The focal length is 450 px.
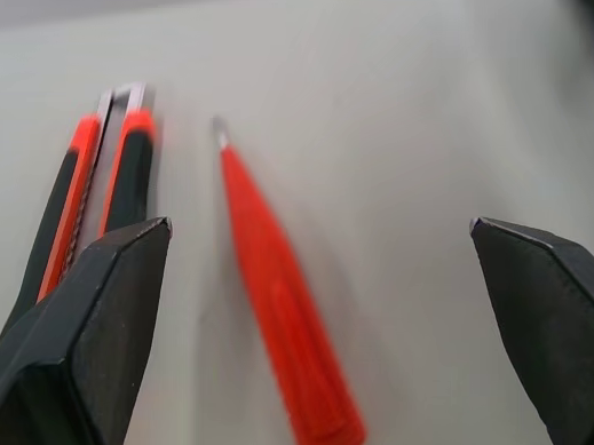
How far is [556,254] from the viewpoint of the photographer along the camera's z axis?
3.00 inches

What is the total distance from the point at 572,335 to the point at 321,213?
0.308 ft

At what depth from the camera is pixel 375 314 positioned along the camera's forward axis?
0.438 ft

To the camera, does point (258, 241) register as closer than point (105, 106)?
Yes

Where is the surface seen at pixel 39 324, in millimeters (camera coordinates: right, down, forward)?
(-35, 14, 60)

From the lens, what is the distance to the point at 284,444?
0.388ft

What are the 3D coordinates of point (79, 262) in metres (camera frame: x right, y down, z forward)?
(-0.035, 0.006, 0.071)

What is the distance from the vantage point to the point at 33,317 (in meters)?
0.061

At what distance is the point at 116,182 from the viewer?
159 mm

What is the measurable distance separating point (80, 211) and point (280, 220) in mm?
73

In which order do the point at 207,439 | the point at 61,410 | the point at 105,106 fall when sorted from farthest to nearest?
the point at 105,106 → the point at 207,439 → the point at 61,410

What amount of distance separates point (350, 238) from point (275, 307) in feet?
0.110

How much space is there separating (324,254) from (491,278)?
0.195 feet

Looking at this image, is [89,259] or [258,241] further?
[258,241]

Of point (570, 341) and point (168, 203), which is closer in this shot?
point (570, 341)

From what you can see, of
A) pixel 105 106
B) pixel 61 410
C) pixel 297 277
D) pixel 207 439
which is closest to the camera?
pixel 61 410

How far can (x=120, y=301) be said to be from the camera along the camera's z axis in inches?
2.77

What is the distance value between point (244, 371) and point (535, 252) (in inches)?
3.29

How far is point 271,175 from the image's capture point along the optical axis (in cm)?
16.7

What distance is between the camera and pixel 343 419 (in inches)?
4.62

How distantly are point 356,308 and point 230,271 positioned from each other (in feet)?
0.138

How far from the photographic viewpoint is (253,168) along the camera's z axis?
0.559 feet

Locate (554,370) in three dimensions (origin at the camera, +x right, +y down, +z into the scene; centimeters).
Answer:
(4.2, 2.4, 7.5)
